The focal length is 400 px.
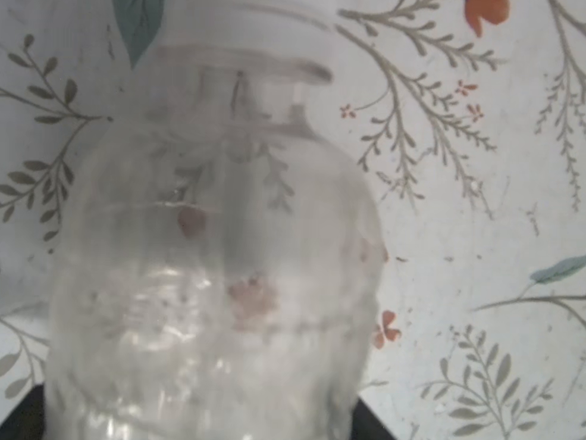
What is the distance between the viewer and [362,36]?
0.381ft

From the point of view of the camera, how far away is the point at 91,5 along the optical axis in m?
0.09

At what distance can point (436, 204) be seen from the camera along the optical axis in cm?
14.0

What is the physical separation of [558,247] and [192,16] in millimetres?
139

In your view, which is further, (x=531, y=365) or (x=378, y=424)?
(x=531, y=365)

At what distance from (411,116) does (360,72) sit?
0.82 inches

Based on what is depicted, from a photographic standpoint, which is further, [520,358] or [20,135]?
[520,358]

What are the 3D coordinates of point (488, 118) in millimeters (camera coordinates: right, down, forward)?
(56, -30, 138)

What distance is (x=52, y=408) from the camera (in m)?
0.08

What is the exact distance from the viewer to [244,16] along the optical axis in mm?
100

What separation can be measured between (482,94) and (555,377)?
10.2cm

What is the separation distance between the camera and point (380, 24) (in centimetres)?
11.7

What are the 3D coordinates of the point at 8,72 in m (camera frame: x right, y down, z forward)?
(-0.070, -0.034, 0.083)

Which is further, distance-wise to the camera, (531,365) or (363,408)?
(531,365)

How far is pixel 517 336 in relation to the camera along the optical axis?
6.56 inches

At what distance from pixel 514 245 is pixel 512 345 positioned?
3.4 cm

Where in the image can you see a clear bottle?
(209, 314)

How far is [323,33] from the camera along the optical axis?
0.365 feet
